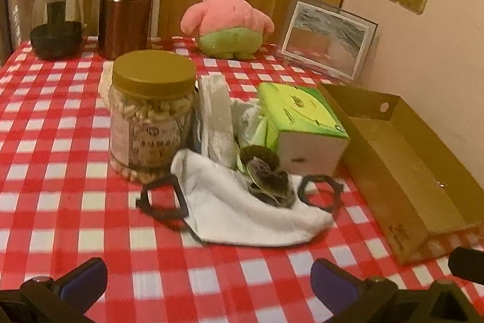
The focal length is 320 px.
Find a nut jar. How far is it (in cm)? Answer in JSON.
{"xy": [151, 93], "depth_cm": 30.4}
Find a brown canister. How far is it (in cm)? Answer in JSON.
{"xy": [125, 6], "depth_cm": 55.4}
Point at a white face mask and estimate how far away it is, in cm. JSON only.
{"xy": [218, 209], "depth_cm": 35.6}
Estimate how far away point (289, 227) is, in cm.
33.4
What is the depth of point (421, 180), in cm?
46.5
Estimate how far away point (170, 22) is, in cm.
73.7
